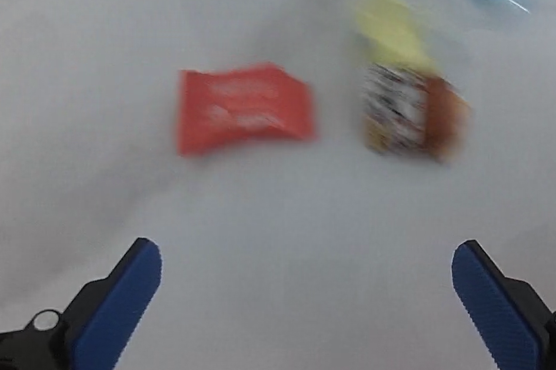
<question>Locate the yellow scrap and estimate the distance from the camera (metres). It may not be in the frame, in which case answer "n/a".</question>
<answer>(389,30), 0.212 m</answer>
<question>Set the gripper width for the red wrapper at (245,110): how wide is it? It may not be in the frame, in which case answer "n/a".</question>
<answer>0.043 m.</answer>
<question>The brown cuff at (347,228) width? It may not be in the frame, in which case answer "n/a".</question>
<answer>n/a</answer>
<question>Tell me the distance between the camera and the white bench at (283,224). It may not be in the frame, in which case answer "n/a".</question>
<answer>0.200 m.</answer>
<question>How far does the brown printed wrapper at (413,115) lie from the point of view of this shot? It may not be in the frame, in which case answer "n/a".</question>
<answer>0.197 m.</answer>
